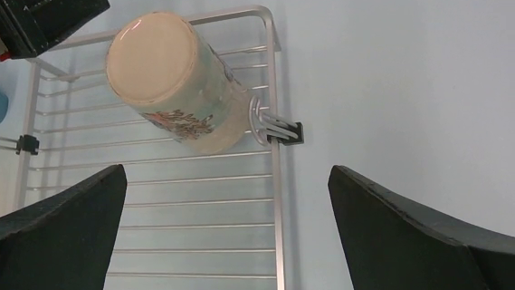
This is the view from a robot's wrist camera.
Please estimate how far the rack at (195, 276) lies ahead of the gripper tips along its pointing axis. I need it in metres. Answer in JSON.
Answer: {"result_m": 0.041}
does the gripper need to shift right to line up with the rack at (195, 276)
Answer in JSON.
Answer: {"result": false}
